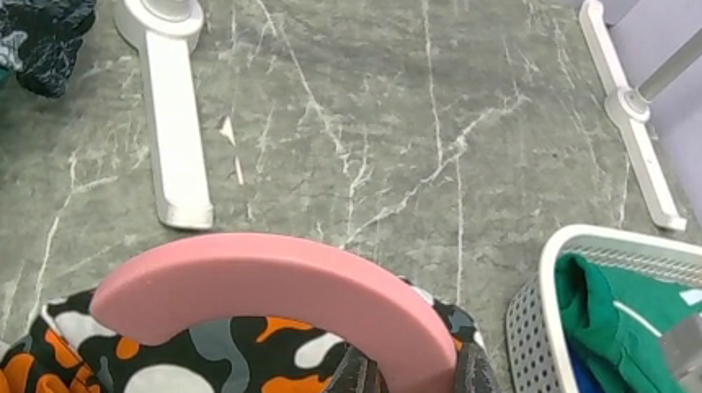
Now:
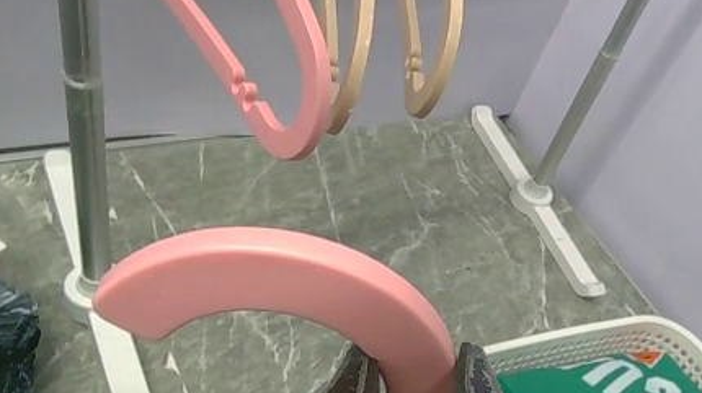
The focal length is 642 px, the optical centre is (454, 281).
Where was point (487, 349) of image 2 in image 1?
[590, 229]
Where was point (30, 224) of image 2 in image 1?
out of view
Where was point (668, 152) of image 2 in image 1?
out of view
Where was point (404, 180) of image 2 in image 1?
[505, 42]
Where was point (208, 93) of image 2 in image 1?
out of view
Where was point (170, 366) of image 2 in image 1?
[226, 132]
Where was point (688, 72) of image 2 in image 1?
out of view
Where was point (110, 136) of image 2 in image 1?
out of view
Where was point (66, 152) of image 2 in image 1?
out of view
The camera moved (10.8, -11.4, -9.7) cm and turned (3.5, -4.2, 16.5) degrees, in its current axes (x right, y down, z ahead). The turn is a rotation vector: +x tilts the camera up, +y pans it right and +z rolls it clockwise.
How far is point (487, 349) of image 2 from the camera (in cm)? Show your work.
Match in image 1: (590, 229)
Lens distortion: small
Without the rotation = (590, 229) rotated by (-3.5, 4.2, -16.5) degrees = (623, 224)
Parallax in x = 623 − 487 = 136 px
Pixels from centre = 623 − 454 = 169 px
Depth = (focal length × move right − pixels from centre × move ahead) ÷ parallax = (642 × 10.8 − 169 × (-9.7)) ÷ 136 = (6933.6 − (-1639.3)) ÷ 136 = 8572.9 ÷ 136 = 63.0 cm
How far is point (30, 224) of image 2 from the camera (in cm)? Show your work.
Match in image 1: out of view, so can't triangulate
Estimated depth ≈ 63.6 cm
